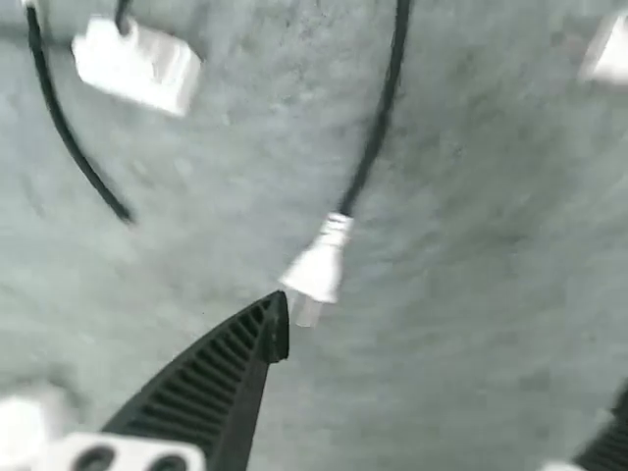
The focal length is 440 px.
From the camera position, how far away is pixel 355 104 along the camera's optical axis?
201 mm

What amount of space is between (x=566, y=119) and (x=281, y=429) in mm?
191

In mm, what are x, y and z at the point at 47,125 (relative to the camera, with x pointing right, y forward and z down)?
(-136, 221, -55)

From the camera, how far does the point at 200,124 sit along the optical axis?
0.211 metres

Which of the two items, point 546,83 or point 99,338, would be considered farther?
point 99,338

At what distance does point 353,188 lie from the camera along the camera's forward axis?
0.666 ft

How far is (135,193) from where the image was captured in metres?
0.216

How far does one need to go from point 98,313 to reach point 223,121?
11.3 cm

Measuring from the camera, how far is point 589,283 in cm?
19.4

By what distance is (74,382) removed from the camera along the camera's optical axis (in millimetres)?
222

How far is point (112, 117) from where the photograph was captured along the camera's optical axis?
21.6 centimetres

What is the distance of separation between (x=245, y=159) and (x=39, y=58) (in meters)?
0.117

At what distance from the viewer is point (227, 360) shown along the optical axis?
10.0cm

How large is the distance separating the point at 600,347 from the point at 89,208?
0.246m

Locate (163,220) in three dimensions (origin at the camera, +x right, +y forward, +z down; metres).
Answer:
(-0.077, 0.214, -0.008)
